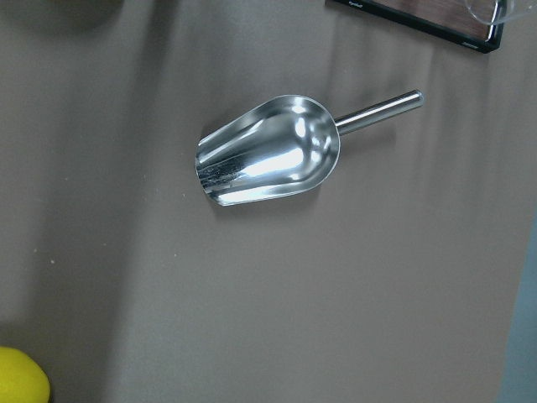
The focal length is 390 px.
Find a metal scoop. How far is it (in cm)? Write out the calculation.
Location: (277, 151)
Edges: (289, 95), (329, 174)
Span in the image = √((329 - 289)² + (174 - 95)²) = 89 px
True span ≈ 8.7 cm
Depth = focal length × true span / span in the image = 390 × 8.7 / 89 = 38.1 cm
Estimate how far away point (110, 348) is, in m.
0.39
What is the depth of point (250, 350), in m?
0.42
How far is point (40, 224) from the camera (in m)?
0.38
